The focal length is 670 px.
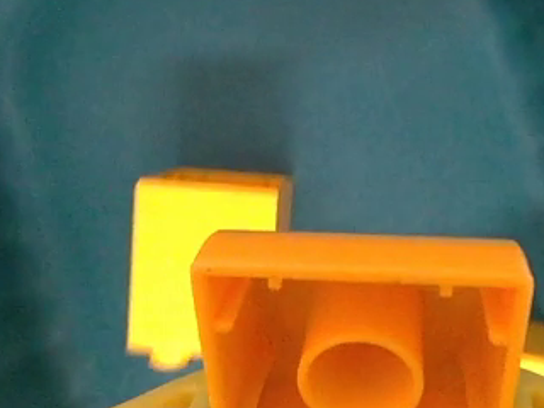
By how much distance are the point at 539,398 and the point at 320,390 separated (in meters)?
0.029

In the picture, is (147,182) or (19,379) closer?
(147,182)

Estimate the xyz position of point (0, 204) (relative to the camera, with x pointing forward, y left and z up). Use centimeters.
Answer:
(18.2, 6.9, 0.0)

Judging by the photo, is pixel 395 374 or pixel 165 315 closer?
pixel 395 374

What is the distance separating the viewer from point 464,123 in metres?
0.170

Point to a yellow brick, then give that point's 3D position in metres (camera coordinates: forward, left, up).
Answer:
[361, 339], at (0.063, -0.008, -0.013)

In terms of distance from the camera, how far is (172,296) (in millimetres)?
154

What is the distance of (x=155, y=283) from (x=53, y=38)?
0.074m

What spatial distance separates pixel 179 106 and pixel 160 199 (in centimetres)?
3.8

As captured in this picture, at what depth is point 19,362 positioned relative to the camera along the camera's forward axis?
176mm

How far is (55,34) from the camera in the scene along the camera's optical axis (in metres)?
0.181

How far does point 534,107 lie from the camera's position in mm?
164

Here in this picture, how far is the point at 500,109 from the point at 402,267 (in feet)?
0.400

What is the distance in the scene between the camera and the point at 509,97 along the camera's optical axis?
6.57 inches

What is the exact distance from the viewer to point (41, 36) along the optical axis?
0.181 m

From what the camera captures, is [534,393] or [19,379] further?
[19,379]

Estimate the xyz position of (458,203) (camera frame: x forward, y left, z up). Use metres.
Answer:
(0.173, -0.049, 0.000)

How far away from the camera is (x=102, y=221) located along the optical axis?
18.7cm
